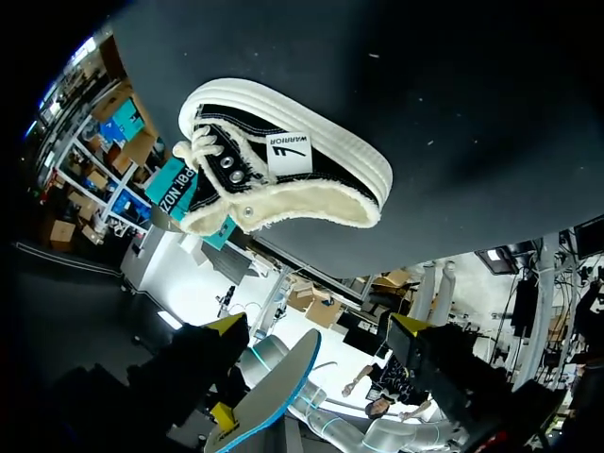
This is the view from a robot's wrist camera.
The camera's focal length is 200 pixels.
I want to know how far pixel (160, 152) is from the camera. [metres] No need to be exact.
1.82
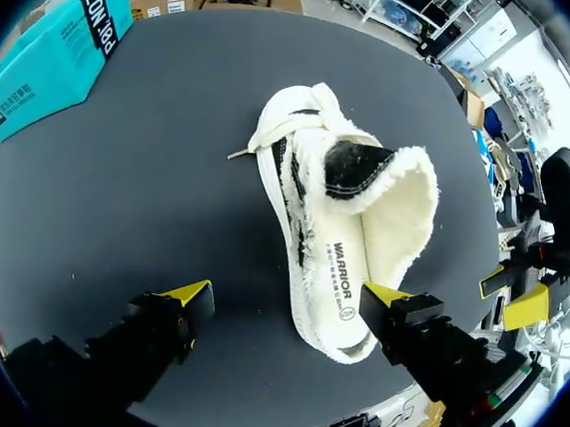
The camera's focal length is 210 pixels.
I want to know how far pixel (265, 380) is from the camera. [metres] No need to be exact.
0.16
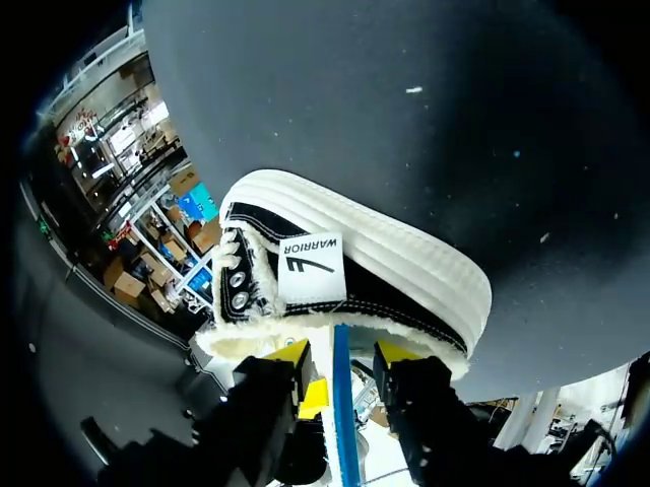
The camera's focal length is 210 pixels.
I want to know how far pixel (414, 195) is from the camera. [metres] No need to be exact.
0.09
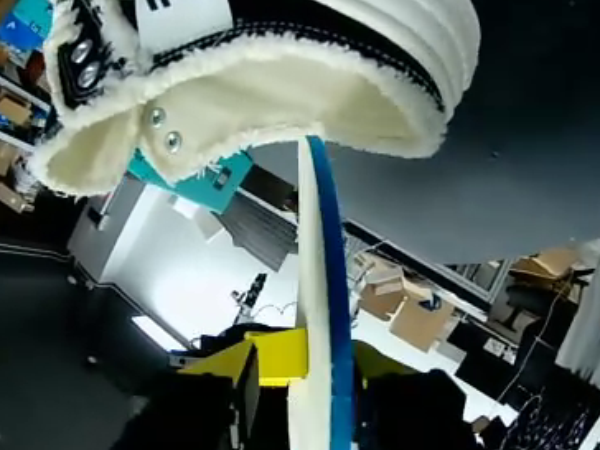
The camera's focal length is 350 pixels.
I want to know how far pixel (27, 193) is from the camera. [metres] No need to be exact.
2.48
